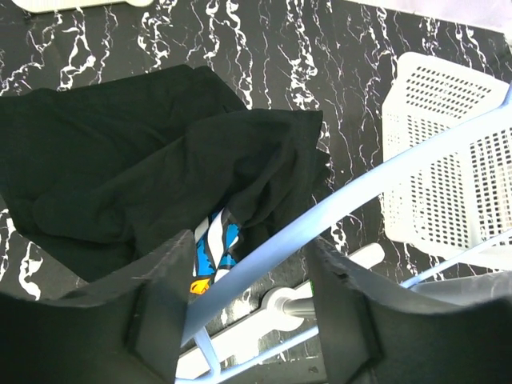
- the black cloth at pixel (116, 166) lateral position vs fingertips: 20 centimeters left
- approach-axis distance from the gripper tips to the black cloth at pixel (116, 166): 24 centimeters
